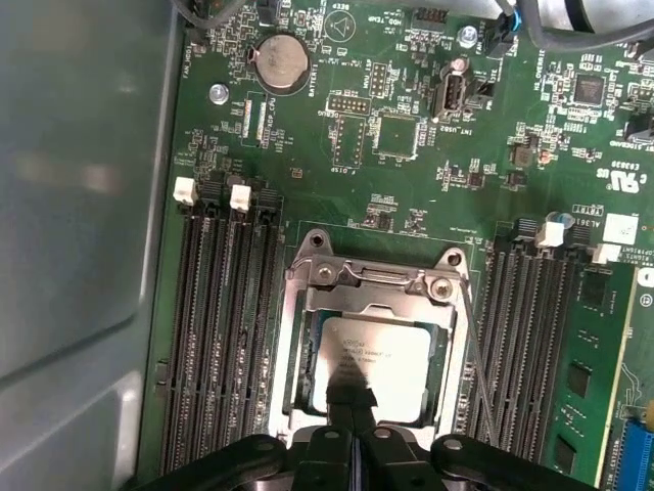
As the crow flies, the cpu @ (383, 353) to the spot at (378, 439) is 51mm.
Measured in 3D, the distance from the open socket @ (373, 279) to the spot at (528, 393) is 81mm.
From the spot at (341, 37) to the spot at (155, 27) it is 70mm.
Along the camera's viewing axis, the open socket @ (373, 279) is 161mm out.
The photo places the spot at (93, 374) at a depth of 132mm.
The depth at the cpu @ (383, 353) is 161mm.
